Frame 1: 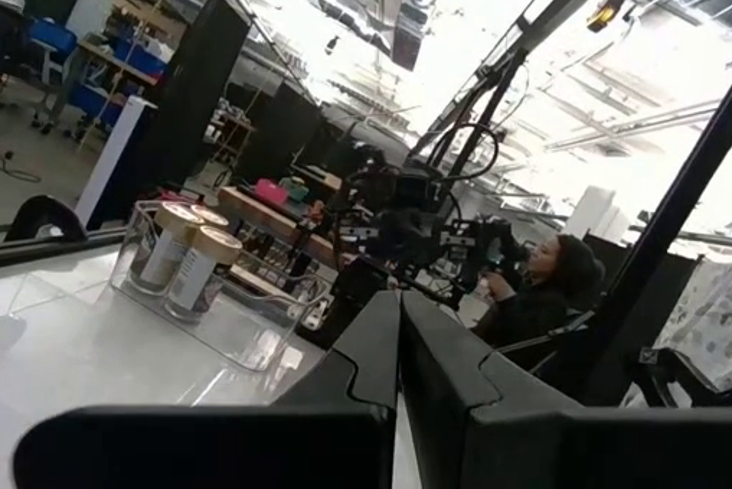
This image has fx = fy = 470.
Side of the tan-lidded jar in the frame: left.
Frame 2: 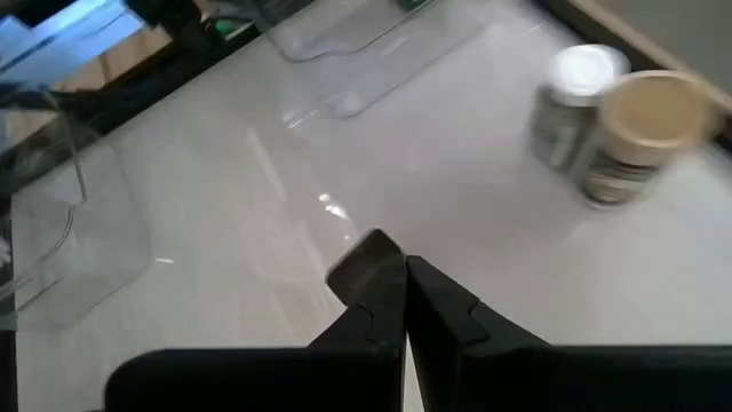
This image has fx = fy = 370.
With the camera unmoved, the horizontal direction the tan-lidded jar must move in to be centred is left.
